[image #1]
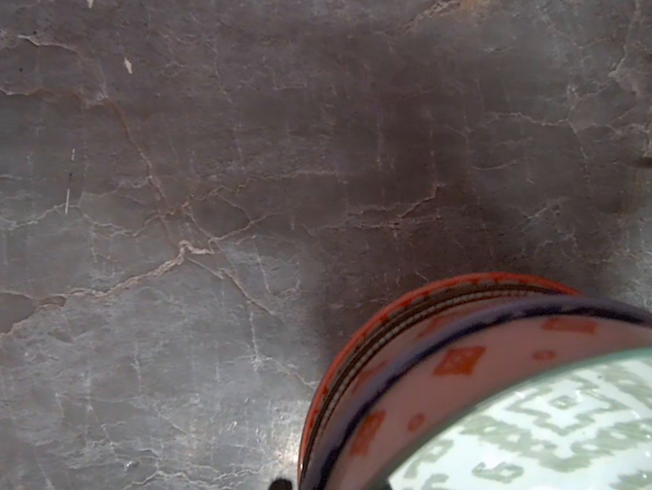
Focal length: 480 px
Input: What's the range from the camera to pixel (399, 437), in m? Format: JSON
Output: {"result_m": 0.086}
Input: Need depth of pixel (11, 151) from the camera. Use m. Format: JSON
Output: {"result_m": 0.197}
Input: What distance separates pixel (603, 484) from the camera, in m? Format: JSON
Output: {"result_m": 0.141}
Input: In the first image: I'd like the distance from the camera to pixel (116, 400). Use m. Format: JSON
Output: {"result_m": 0.205}
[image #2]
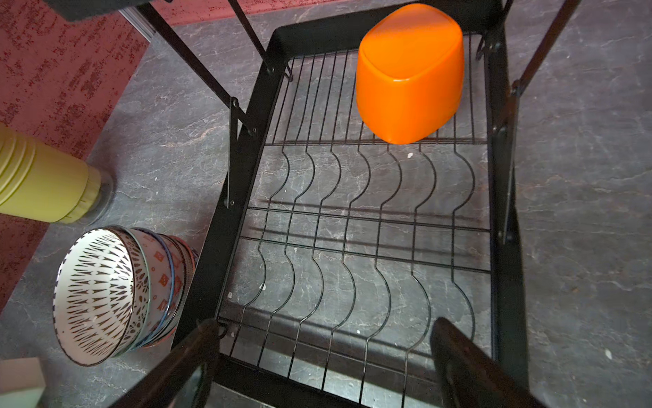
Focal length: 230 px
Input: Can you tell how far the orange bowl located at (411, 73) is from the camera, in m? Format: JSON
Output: {"result_m": 0.210}
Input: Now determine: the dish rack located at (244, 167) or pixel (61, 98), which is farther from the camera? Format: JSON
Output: {"result": "pixel (61, 98)"}
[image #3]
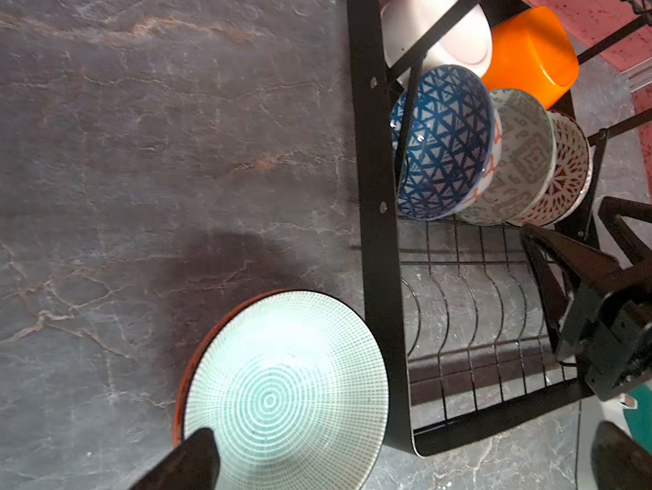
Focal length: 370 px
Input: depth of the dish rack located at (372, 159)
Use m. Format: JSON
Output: {"result_m": 0.286}
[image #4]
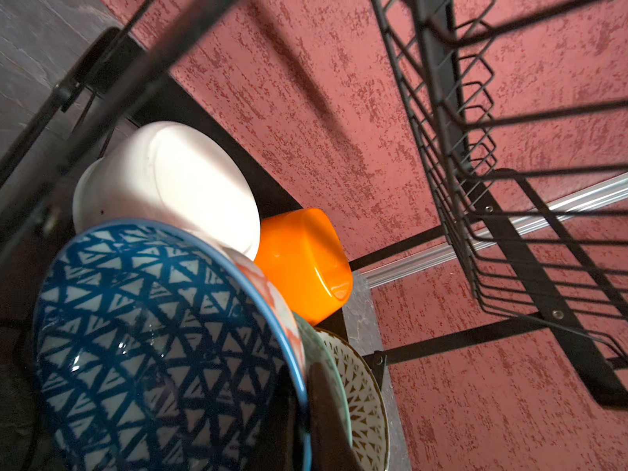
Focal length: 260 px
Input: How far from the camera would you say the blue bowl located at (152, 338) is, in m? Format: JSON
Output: {"result_m": 0.130}
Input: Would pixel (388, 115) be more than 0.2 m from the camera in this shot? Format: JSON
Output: {"result": true}
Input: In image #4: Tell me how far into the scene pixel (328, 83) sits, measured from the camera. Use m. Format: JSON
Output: {"result_m": 0.354}
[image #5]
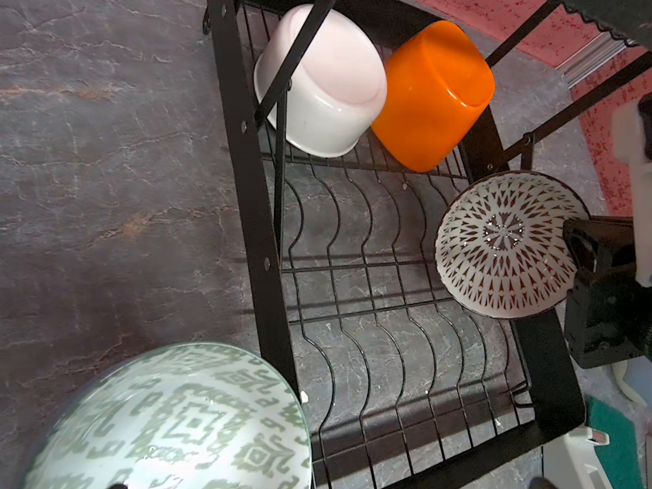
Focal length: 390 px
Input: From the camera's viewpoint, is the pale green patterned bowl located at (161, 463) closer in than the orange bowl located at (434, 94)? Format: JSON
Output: {"result": true}
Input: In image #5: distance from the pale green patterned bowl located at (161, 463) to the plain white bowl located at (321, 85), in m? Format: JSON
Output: {"result_m": 0.253}
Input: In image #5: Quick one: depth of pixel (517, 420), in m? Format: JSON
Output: {"result_m": 0.373}
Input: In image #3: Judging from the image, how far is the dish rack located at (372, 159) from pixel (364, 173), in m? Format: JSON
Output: {"result_m": 0.014}
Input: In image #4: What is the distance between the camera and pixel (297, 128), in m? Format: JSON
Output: {"result_m": 0.401}
